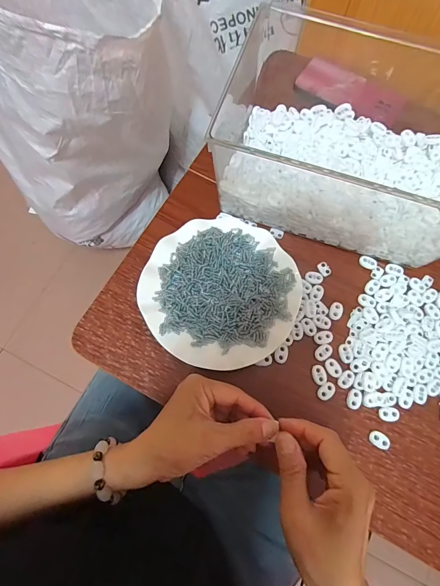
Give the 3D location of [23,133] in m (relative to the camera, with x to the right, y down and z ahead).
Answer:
(-0.310, -0.252, 0.525)

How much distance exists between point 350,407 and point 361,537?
149mm

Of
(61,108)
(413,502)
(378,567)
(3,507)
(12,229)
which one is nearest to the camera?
(3,507)

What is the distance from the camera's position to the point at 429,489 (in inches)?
14.21

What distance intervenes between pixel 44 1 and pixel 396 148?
25.83 inches

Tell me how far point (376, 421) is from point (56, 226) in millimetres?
756

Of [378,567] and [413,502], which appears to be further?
[378,567]

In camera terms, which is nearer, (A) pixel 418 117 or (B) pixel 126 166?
(A) pixel 418 117

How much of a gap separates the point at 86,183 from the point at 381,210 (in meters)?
0.542

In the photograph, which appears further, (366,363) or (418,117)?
(418,117)

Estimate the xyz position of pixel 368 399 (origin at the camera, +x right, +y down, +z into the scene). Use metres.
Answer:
(0.167, 0.120, 0.373)

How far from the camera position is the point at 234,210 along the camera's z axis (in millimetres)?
439

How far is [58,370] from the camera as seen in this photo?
4.756 feet

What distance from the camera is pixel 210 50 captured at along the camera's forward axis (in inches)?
22.44

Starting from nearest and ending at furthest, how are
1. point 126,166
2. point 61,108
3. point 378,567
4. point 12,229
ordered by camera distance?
point 61,108
point 126,166
point 378,567
point 12,229

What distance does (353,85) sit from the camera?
511mm

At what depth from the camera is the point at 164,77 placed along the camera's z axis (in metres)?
0.546

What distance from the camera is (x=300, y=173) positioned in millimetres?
413

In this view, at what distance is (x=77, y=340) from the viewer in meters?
0.397

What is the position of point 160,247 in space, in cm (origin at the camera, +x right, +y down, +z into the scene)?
(-7.3, -5.6, 40.7)

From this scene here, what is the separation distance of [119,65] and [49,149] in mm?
190

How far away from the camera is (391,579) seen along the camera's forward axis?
80.7cm

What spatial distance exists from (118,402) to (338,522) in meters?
0.352
